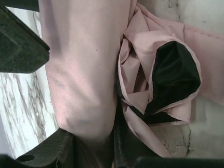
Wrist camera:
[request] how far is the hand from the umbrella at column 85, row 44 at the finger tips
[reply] 69 mm.
